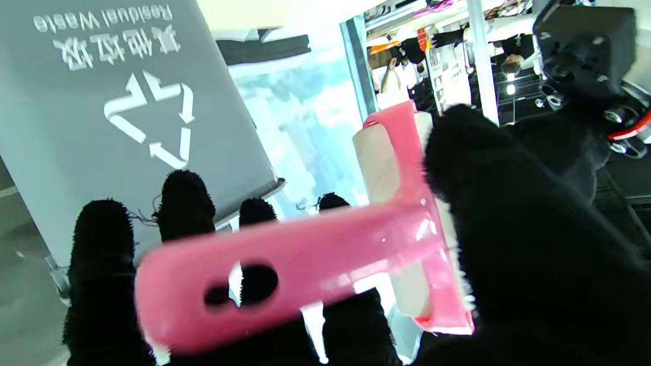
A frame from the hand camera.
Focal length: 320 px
(1) Say how far the handle at 286,269 is from pixel 356,22.
a) 566 mm
b) 1081 mm
c) 2065 mm
d) 3946 mm
Solution: b)
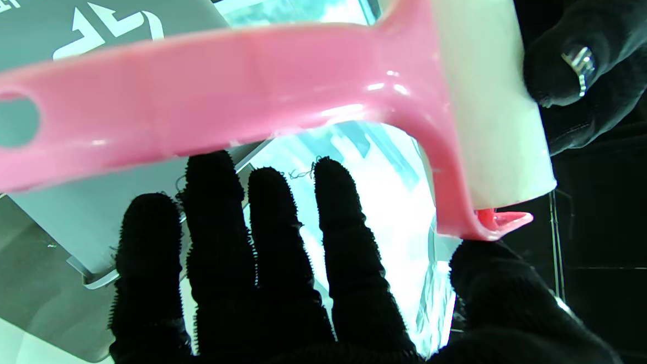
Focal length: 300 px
(2) Say how far pixel 641,323 is from pixel 606,12.
a) 4217 mm
b) 2856 mm
Solution: b)
